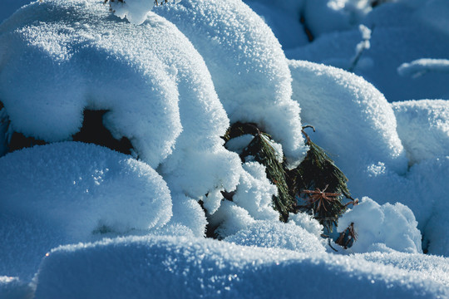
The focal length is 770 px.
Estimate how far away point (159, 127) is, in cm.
78.1
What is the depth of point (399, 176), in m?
1.06
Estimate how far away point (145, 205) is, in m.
0.76
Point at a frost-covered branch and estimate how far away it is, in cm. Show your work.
Position in the image: (361, 46)
Endpoints: (352, 71), (367, 27)
Span in the image = √((367 − 352)² + (71 − 27)²) = 46 px
True span ≈ 10.0 cm
Distance from the camera = focal length × true span ÷ span in the image = 770 × 10.0 ÷ 46 = 167.4 cm
